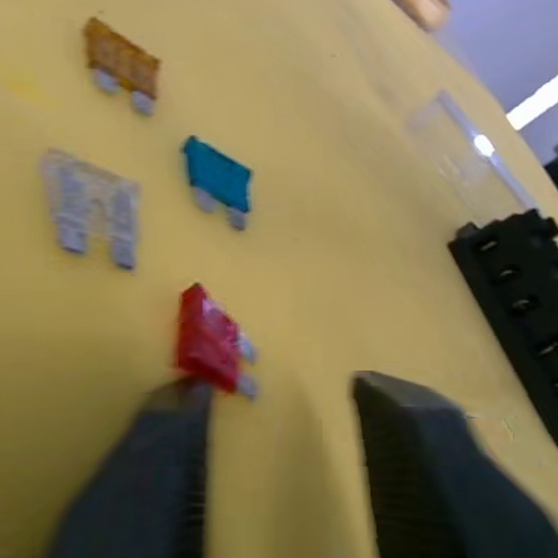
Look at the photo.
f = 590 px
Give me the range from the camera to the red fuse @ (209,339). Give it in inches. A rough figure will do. 4 in
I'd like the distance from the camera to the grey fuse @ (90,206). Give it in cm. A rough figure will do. 12 cm
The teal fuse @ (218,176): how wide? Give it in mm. 19 mm
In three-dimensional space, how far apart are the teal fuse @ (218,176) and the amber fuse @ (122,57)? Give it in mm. 41 mm
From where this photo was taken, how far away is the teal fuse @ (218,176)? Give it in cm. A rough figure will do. 14 cm
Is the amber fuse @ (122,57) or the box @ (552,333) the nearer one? the amber fuse
